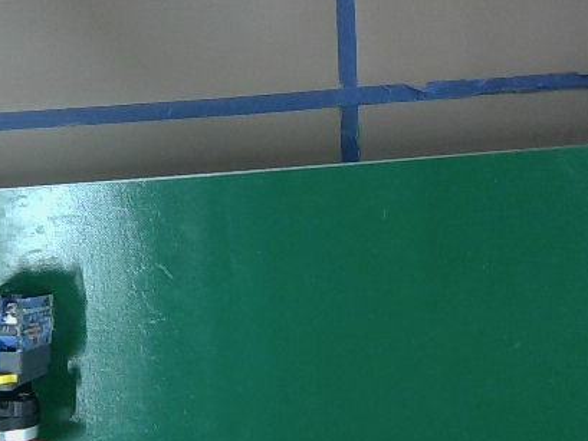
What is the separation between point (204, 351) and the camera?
0.308 m

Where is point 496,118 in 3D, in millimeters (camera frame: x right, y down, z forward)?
(109, -55, 371)

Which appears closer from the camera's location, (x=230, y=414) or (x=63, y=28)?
(x=230, y=414)

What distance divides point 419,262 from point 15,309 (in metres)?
0.183

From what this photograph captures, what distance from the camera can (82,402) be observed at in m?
0.309

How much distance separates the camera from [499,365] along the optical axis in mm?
303

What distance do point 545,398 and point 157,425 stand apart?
177mm

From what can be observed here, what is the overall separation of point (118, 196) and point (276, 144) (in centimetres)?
10.2

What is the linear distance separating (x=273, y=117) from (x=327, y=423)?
6.63 inches

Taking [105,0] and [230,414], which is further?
[105,0]

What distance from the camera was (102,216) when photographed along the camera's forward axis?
0.310m

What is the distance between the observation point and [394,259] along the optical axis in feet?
1.000

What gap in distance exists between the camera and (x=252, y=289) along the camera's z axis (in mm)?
307

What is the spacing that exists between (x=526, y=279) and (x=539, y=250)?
0.55 inches

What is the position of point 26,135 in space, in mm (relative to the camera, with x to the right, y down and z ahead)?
(-153, -49, 380)

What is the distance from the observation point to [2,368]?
0.954 ft

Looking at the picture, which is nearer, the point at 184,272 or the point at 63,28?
the point at 184,272

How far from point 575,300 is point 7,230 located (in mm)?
263

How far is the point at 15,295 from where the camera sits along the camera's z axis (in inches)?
11.84

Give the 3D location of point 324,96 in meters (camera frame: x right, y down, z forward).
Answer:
(0.016, -0.068, 0.374)

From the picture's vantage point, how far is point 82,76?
37.9cm
